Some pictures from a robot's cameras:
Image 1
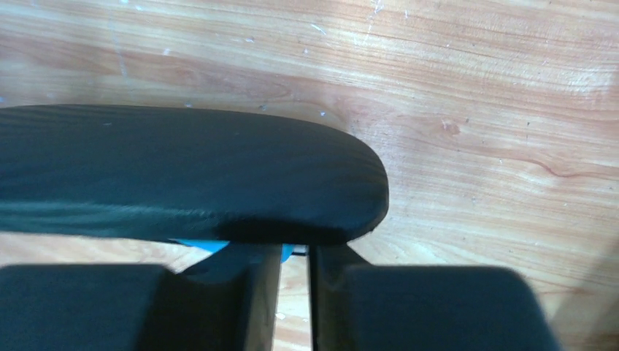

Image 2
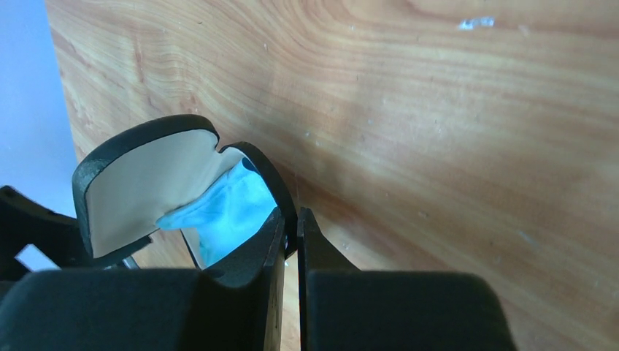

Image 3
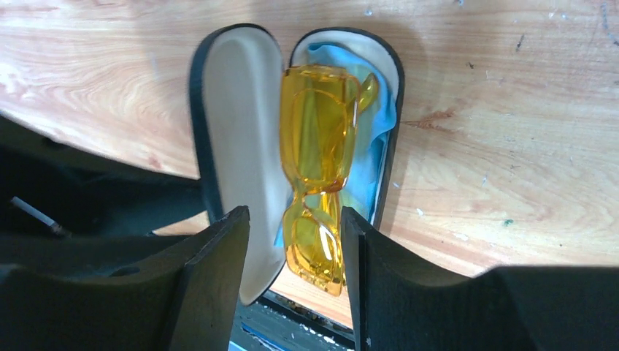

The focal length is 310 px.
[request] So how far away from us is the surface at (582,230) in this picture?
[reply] Approx. 5.7 inches.
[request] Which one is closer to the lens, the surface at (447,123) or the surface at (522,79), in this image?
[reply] The surface at (522,79).
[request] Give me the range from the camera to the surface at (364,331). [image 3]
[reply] Approx. 3.5 inches.
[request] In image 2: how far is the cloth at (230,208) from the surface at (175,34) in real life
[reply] Approx. 5.1 inches.
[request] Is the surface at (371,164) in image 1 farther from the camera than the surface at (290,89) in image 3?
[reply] No.
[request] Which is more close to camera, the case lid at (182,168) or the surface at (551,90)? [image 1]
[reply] The case lid at (182,168).
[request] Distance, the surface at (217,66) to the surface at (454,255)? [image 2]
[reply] Approx. 6.3 inches.
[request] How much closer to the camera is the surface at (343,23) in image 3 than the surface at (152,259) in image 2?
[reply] 8.8 inches.
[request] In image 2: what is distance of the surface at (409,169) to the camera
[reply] Approx. 4.6 inches.
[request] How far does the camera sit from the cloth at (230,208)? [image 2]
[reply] Approx. 6.9 inches.
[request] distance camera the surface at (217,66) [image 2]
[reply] Approx. 7.4 inches.
